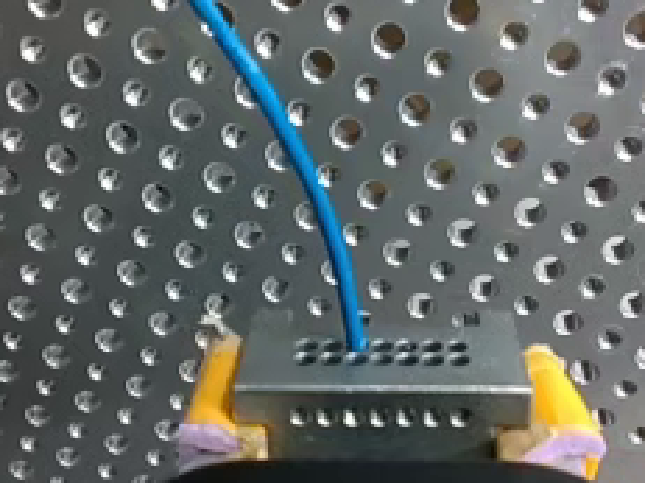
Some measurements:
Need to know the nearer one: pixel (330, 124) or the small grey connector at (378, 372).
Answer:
The small grey connector at (378, 372).
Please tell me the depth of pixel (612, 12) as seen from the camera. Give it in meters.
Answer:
0.203m.
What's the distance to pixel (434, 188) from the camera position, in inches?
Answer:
9.2in.
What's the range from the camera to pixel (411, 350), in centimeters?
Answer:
11.8cm.
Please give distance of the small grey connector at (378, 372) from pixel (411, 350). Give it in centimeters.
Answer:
0.7cm.
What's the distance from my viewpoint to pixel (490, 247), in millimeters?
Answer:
240mm.
